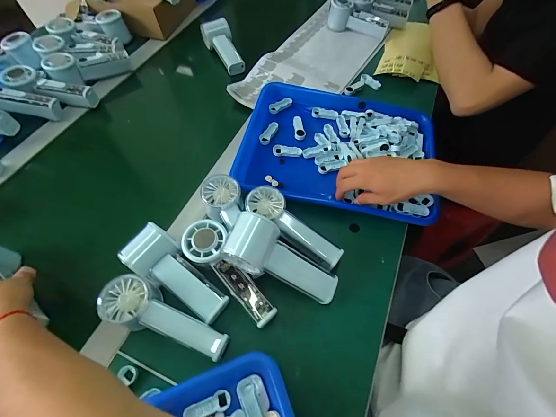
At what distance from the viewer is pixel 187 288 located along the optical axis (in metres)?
0.368

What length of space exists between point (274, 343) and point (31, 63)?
28.95 inches

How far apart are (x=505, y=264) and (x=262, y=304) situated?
0.283 meters

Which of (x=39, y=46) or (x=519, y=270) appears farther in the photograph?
(x=39, y=46)

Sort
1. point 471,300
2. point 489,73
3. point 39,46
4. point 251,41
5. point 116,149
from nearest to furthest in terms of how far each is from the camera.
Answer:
point 471,300, point 489,73, point 39,46, point 116,149, point 251,41

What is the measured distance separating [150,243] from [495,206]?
1.493 feet

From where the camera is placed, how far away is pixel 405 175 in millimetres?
370

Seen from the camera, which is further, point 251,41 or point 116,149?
point 251,41

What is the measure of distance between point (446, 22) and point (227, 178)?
74.9 centimetres

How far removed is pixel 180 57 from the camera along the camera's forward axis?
29.21 inches

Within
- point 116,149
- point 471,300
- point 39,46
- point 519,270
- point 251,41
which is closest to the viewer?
point 519,270

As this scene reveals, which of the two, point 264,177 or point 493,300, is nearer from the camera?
point 493,300

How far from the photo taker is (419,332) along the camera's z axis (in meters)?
0.377

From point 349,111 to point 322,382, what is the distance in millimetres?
445

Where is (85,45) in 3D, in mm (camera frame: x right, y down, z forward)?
(-395, -337, 578)

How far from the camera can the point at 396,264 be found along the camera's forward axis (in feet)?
1.333

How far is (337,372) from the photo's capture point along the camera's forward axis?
355 mm

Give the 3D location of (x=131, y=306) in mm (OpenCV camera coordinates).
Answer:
(-168, 112, 333)

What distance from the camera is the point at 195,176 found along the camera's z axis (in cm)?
120.4

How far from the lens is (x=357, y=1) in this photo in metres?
0.648

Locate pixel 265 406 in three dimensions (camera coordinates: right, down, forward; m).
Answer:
(-0.013, 0.221, 0.322)

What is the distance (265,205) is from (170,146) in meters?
0.819

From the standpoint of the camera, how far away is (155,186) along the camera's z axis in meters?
1.160
